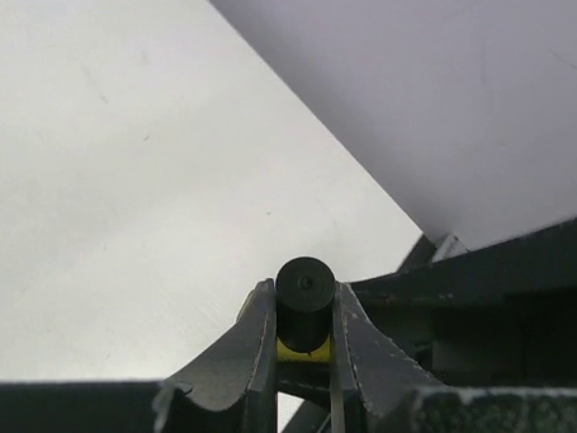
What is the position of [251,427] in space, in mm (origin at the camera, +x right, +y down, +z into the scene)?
(-5, 26, 61)

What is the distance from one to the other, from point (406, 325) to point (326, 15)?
0.707 m

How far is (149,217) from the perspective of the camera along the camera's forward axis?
55.5cm

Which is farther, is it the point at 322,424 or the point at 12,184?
the point at 322,424

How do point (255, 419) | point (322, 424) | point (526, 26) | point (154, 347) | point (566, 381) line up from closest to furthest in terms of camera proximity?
point (255, 419) < point (566, 381) < point (154, 347) < point (322, 424) < point (526, 26)

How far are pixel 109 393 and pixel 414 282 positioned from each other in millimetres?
133

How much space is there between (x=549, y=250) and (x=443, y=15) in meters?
0.628

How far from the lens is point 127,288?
1.642ft

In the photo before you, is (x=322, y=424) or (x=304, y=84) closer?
(x=322, y=424)

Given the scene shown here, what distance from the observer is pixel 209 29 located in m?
0.781

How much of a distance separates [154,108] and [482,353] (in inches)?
22.41

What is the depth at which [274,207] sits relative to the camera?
0.658m

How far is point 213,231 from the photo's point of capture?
1.935ft

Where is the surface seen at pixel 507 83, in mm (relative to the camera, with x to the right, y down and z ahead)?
(300, -182, 669)

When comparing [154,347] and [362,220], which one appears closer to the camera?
[154,347]

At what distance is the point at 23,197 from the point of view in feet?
1.626

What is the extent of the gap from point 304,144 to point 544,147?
34.2 centimetres

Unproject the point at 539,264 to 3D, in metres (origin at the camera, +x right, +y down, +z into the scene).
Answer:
(0.070, 0.013, 0.135)

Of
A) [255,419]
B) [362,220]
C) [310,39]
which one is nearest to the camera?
[255,419]

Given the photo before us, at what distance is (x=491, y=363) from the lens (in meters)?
0.148

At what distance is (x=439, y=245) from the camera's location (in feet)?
2.699

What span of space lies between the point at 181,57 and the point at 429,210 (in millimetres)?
455

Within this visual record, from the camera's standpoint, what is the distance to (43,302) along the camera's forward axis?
1.490ft
